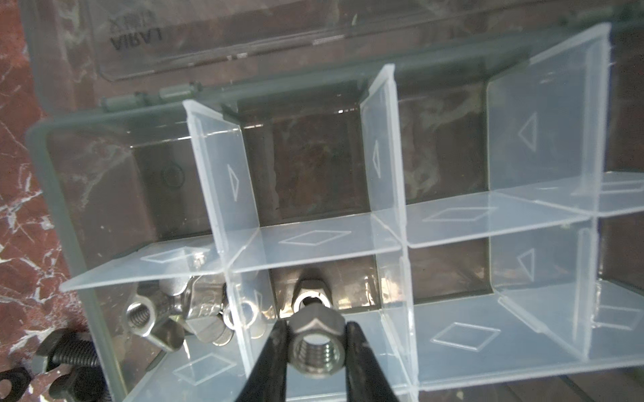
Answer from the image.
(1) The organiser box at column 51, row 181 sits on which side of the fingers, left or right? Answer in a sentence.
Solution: For the organiser box at column 51, row 181, it's left.
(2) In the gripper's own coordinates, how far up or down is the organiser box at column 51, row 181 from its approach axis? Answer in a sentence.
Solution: Shift 51 mm up.
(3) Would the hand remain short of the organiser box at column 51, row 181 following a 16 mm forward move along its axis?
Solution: yes
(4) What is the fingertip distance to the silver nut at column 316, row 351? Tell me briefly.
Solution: Around 8 mm, I'd say.
